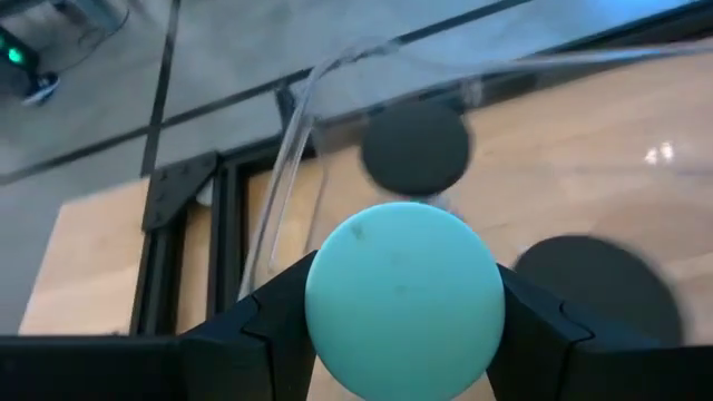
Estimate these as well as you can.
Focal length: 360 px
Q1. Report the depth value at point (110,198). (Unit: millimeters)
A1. 330 mm

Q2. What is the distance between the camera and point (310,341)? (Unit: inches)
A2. 3.2 in

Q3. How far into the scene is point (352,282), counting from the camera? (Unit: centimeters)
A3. 7.8 cm

